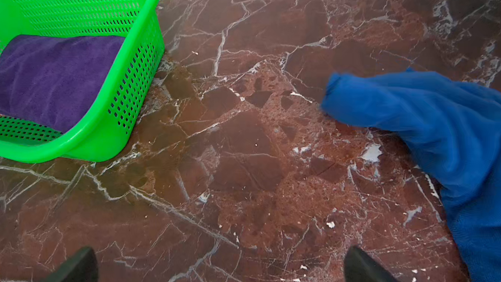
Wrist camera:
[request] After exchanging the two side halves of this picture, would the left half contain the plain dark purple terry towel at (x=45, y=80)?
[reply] no
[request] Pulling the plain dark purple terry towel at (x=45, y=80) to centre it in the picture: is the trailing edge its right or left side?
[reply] left
